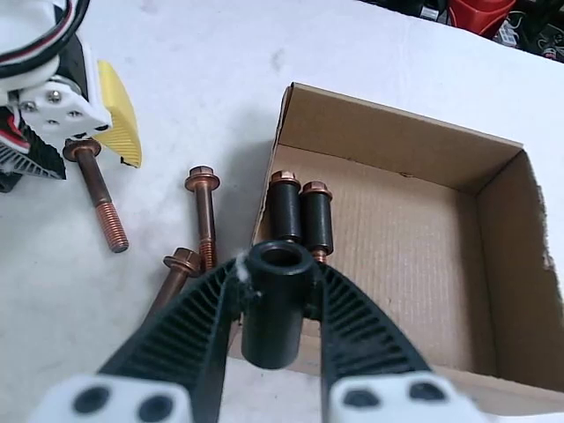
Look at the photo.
The camera sees the brown cardboard box at 397,132 at a depth of 25.0cm.
The upright black cylindrical sleeve at 275,308 appears at a camera distance of 12.2cm.
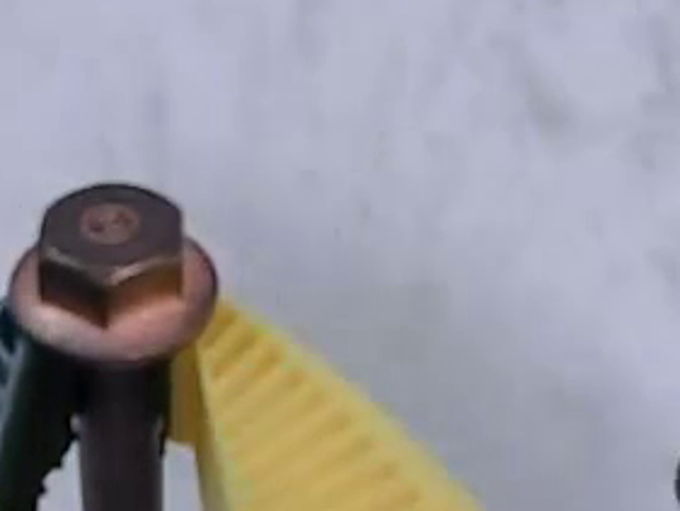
The camera sees the copper bolt at 112,388 at a depth of 11.7cm.
The spot at 589,1 appears at a camera distance of 26.9cm.
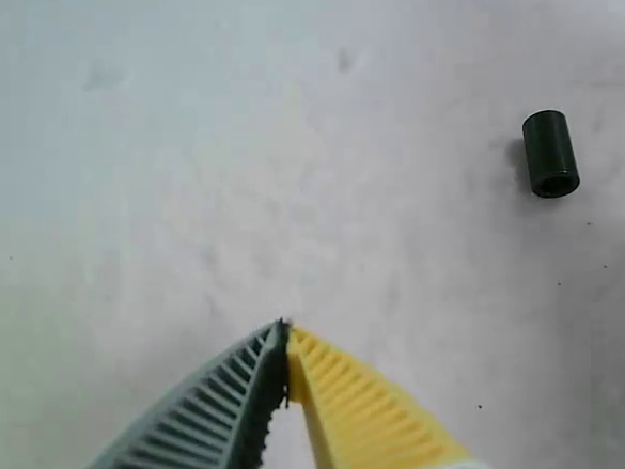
The camera sees the black cylindrical sleeve at 551,154 at a depth of 19.7cm.
The spot at 62,0 appears at a camera distance of 33.6cm.
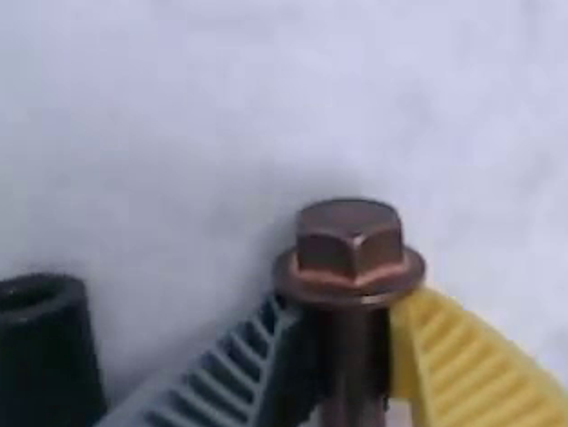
The camera sees the spot at 144,169 at a depth of 13.0cm.
The bolt at 349,248 appears at a camera distance of 10.8cm.
